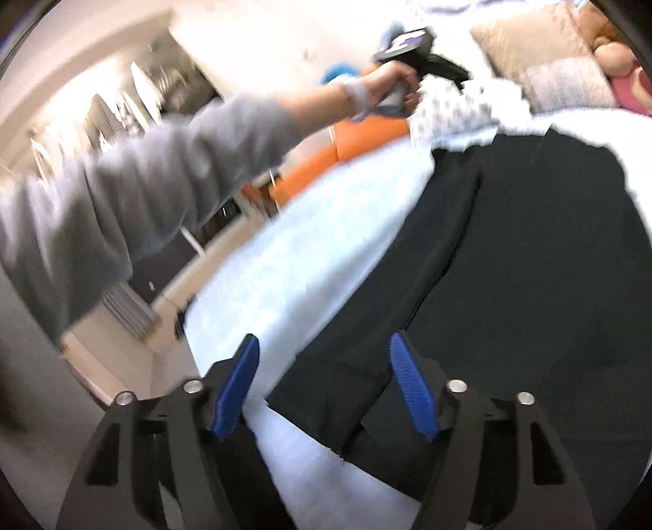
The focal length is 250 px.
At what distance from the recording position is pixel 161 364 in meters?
1.908

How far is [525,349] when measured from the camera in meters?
0.131

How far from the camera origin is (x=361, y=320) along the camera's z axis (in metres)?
0.285

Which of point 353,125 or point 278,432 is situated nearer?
point 278,432

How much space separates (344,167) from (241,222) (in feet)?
6.315

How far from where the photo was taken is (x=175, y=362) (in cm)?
176.3

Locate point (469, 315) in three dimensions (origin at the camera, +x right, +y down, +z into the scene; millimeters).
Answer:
(124, 43, 189)

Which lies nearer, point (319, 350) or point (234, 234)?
point (319, 350)

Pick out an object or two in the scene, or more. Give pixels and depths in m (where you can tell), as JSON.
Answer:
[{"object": "grey sleeve", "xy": [121, 194]}, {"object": "sheet", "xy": [305, 264], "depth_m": 0.562}]

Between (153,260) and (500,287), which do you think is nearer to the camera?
(500,287)

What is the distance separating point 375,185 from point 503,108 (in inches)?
18.20

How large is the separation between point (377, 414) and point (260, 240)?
2.870ft

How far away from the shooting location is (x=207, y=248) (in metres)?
2.610

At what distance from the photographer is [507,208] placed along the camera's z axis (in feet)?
0.829

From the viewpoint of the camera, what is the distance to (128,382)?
1331 millimetres

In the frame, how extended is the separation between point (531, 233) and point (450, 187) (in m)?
0.213

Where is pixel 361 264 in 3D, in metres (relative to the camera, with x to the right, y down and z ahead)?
(0.059, -0.001, 0.426)

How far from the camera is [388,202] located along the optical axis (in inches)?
22.21
